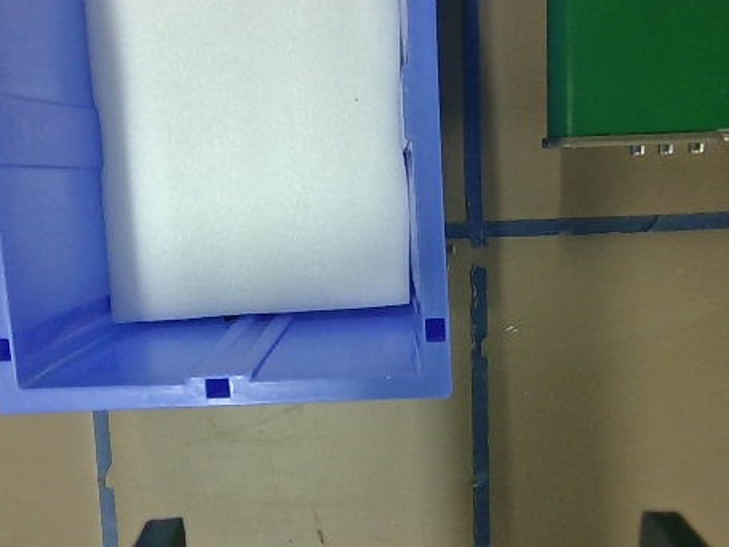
In camera coordinates, the spot at pixel 529,114 has a depth of 42.9 cm.
The spot at pixel 488,211 is at a depth of 43.9 cm.
The range from the camera to the white liner at 242,91 is 40.4 cm.
The 3D distance between the spot at pixel 231,224 and the white liner at 242,91 comes to 7.3 cm.
The 3D distance between the spot at pixel 691,413 and the spot at pixel 488,211 comes to 17.3 cm.
distance from the spot at pixel 115,320 to the spot at pixel 645,387 is roughly 31.4 cm
As the crow flies, the spot at pixel 467,407 to the spot at pixel 529,114 is 17.9 cm.
